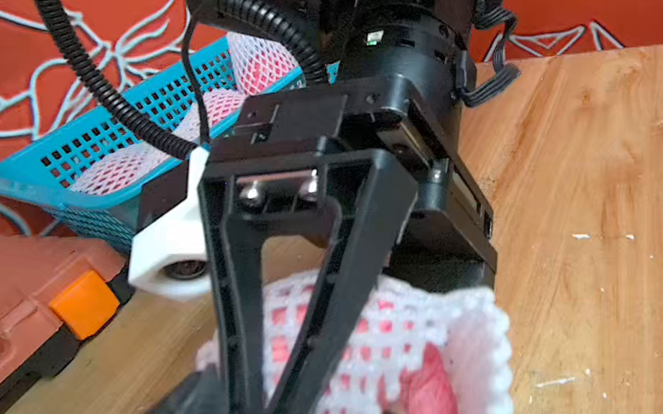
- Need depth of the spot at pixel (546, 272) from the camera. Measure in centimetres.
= 30.6
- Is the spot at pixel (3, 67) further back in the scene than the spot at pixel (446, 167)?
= Yes.
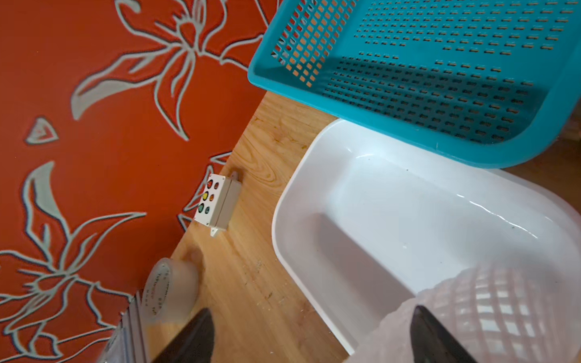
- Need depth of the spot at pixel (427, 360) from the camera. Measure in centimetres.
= 8.3
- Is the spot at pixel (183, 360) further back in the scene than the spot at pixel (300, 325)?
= No.
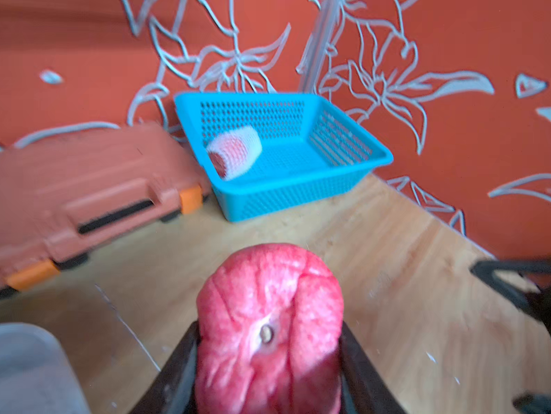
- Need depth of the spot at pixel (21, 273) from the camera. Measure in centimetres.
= 22.9
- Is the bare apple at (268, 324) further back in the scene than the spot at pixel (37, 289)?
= No.
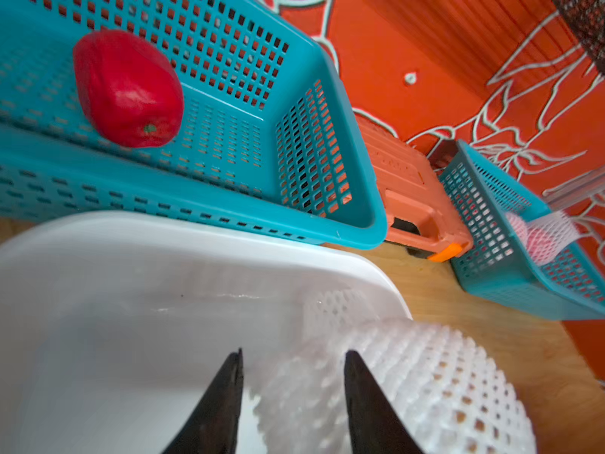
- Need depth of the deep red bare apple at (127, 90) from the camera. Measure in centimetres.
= 16.6
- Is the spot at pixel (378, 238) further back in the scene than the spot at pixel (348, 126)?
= No.
